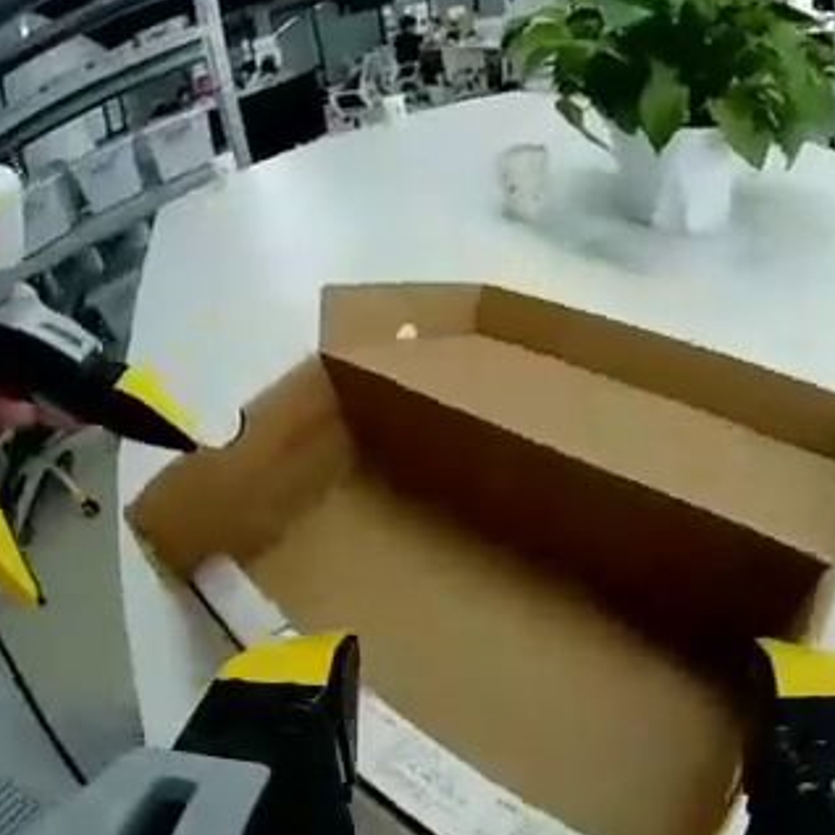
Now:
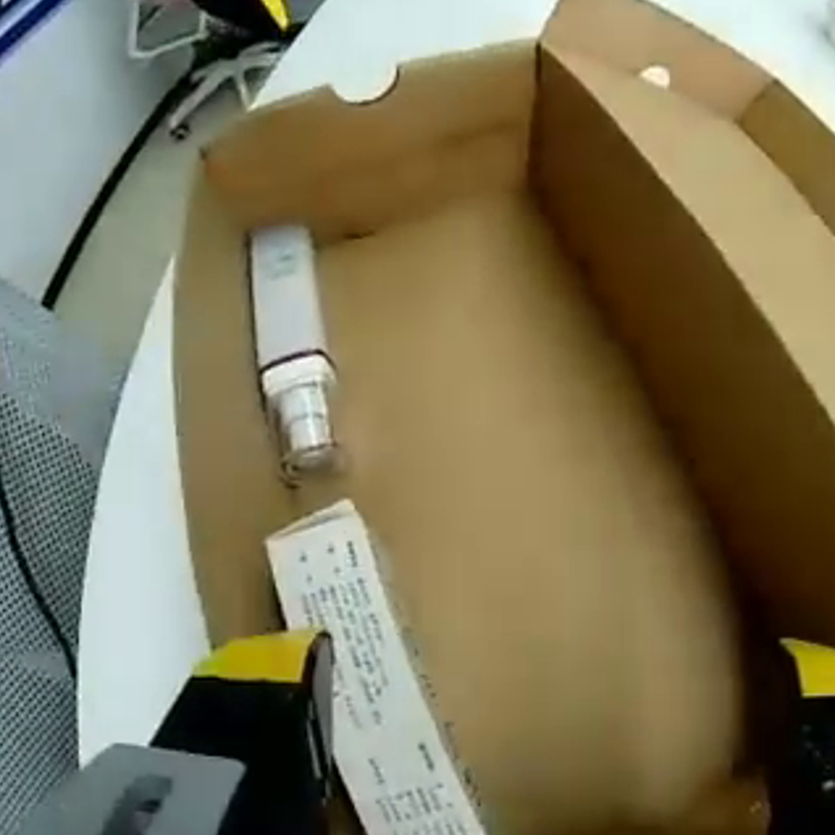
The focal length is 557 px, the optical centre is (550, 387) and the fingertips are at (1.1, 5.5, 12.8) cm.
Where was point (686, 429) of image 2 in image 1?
[556, 550]
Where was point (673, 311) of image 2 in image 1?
[500, 480]
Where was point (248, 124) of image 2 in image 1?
[158, 486]
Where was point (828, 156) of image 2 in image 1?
[551, 317]
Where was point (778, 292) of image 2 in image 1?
[563, 433]
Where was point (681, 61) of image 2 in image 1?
[419, 312]
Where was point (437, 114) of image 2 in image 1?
[278, 428]
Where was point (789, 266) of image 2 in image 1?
[561, 409]
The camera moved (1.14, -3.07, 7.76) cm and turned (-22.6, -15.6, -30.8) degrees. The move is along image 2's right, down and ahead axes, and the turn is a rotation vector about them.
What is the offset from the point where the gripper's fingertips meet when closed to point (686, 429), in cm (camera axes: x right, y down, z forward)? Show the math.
In image 1: (556, 550)
Lens distortion: small
Without the rotation = (556, 550) rotated by (22.6, 15.6, 30.8) degrees = (677, 357)
Shift in y = 357 − 429 = -72 px
Pixels from centre = 357 − 387 = -30 px
Depth = (focal length × move down − pixels from centre × move ahead) ÷ shift = (557 × (-3.07) − (-30) × 7.76) ÷ (-72) = (-1709.99 − (-232.8)) ÷ (-72) = -1477.19 ÷ (-72) = 20.5 cm
Right of the camera ≈ 5.2 cm
Down from the camera ≈ 1.6 cm
From the fingertips = (right, down, depth) − fingertips = (5.2, 1.6, 20.5) − (1.1, 5.5, 12.8) = (4.1, -3.9, 7.7) cm
Between the fingers? no
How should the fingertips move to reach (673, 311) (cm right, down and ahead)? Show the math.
In image 1: (500, 480)
Lens distortion: too large to triangulate
Depth by eye ≈ 18.7 cm
Right of the camera = (x − centre x) × depth ÷ focal length = (673 − 550) × 18.7 ÷ 557 = 4.1 cm
Down from the camera = (y − centre y) × depth ÷ focal length = (311 − 387) × 18.7 ÷ 557 = -2.6 cm
From the fingertips = (right, down, depth) − fingertips = (4.1, -2.6, 18.7) − (1.1, 5.5, 12.8) = (3.0, -8.1, 5.9) cm
Between the fingers? no
